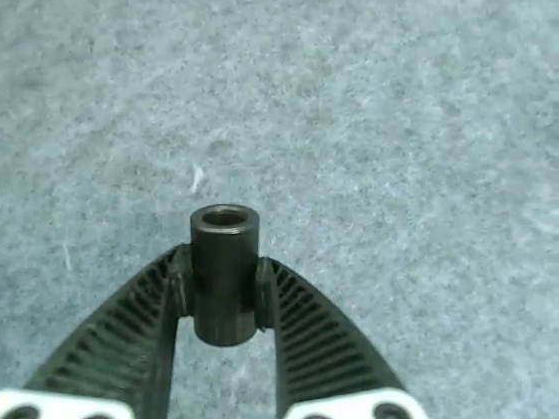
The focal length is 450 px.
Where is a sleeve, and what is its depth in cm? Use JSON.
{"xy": [225, 238], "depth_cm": 11.4}
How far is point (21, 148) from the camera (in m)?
0.188
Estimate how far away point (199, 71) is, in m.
0.191
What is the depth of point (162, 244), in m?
0.176
